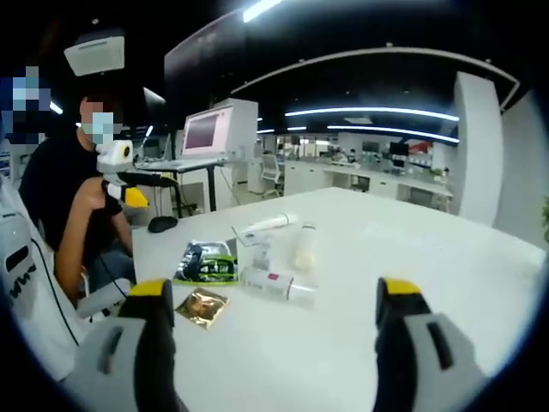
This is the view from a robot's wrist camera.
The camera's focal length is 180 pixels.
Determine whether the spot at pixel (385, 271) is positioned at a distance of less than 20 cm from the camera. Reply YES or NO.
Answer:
NO
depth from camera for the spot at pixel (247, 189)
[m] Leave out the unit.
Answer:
4.450
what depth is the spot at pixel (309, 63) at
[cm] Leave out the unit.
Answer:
241.0
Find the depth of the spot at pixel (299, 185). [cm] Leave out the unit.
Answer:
314.8
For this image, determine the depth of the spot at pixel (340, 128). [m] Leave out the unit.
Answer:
4.778
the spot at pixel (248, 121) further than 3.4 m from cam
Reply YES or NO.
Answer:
YES
